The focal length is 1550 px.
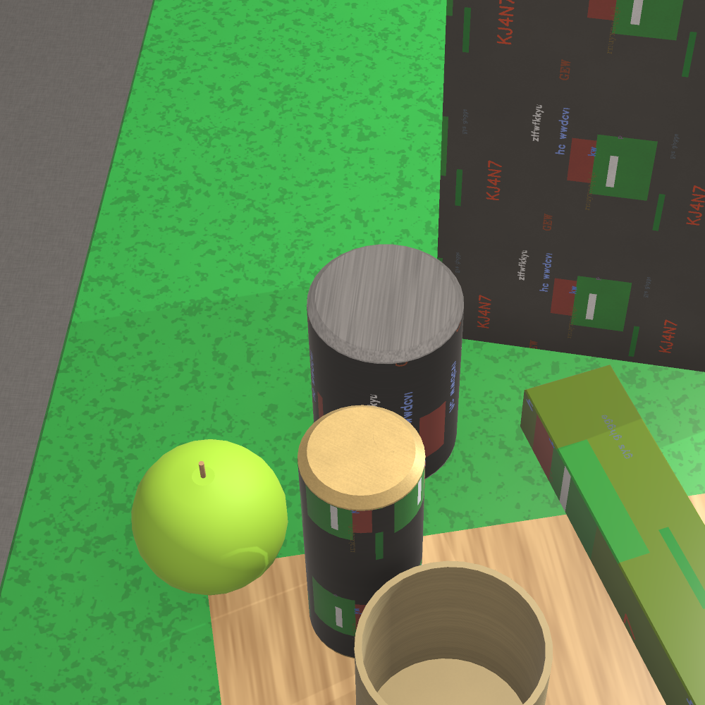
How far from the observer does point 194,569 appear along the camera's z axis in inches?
27.92

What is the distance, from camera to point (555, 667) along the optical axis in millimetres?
723

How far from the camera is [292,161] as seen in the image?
944 mm

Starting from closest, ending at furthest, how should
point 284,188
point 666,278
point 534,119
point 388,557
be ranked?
point 388,557, point 534,119, point 666,278, point 284,188

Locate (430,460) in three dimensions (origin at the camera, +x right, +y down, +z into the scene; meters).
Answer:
(0.039, 0.054, 0.779)

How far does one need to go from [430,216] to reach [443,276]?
184 millimetres

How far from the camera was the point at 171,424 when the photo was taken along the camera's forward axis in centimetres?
81.9

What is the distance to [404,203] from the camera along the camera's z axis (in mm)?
920

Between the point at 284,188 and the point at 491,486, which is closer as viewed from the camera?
the point at 491,486

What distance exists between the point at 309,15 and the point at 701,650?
52.6cm

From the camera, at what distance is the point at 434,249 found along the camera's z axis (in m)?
0.896

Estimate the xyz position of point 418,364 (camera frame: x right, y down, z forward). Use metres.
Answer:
(0.030, 0.006, 0.713)

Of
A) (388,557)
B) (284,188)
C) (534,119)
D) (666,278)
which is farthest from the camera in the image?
(284,188)

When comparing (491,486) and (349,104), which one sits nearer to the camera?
(491,486)

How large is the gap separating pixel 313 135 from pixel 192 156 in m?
0.076

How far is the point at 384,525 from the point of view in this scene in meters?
0.638

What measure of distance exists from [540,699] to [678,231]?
253mm

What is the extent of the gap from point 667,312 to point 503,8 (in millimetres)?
207

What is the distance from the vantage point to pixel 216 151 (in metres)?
0.951

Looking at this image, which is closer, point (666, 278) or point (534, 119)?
point (534, 119)

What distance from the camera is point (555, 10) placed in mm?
671

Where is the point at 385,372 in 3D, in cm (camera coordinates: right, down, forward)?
(1.5, 0.9, 71.2)

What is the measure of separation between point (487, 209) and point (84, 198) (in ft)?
4.146
